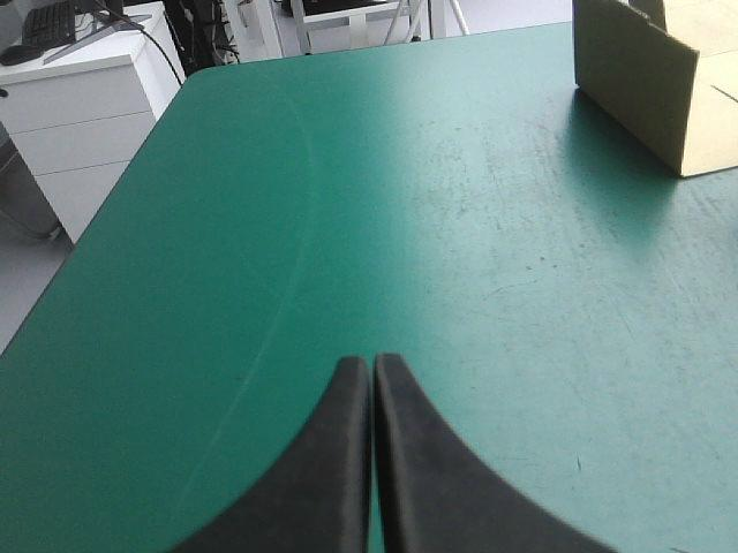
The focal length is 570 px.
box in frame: YES
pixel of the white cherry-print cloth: no white cherry-print cloth visible
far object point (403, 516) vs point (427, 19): point (427, 19)
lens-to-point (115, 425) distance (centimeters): 33.6
